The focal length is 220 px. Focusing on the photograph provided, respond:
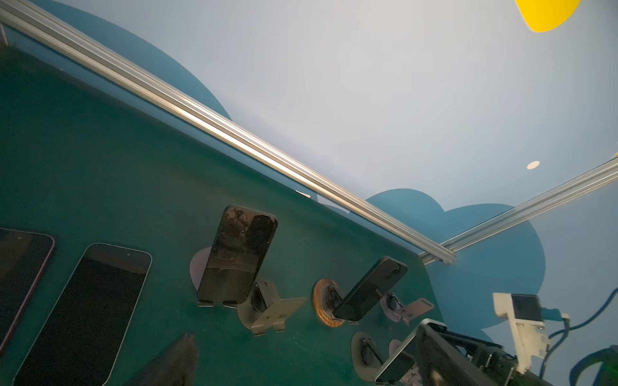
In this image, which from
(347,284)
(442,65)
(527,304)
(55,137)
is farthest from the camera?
(347,284)

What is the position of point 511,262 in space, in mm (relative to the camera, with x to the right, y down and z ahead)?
(628, 138, 653)

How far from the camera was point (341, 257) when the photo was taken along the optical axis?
558mm

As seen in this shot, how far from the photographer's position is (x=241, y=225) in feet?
0.88

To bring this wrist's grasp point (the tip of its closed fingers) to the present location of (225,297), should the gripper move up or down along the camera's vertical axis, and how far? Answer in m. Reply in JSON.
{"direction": "down", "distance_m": 0.061}

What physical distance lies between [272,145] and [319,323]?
35.0 centimetres

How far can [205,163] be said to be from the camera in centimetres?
44.6

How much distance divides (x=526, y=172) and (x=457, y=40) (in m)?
0.42

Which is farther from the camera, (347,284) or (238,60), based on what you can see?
(347,284)

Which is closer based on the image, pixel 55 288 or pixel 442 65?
pixel 55 288

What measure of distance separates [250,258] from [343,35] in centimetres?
35.7

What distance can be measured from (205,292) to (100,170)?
238 millimetres

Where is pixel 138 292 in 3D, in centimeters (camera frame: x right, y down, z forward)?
(-21.5, 9.5, 27.9)

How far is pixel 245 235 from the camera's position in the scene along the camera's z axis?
0.27 m

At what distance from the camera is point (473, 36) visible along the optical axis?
0.35 m

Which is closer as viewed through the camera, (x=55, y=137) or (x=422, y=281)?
(x=55, y=137)

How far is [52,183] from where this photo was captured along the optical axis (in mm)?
285

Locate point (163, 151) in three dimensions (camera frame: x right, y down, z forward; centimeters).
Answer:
(-26.5, -10.7, 40.4)

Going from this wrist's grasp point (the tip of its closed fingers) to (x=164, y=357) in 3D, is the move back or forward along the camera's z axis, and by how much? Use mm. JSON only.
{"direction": "back", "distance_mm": 19}

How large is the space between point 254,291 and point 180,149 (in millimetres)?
296

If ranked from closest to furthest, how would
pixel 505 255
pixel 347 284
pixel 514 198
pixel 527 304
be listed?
pixel 527 304
pixel 347 284
pixel 514 198
pixel 505 255

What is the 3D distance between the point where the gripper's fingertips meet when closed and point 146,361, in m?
0.27

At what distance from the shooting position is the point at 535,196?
62.3 cm

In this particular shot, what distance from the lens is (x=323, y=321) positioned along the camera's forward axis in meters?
0.42

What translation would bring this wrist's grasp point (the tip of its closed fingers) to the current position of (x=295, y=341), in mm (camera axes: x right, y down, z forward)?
(-14, 157, 283)

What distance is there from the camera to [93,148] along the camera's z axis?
0.34 meters

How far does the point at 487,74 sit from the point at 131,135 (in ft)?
2.12
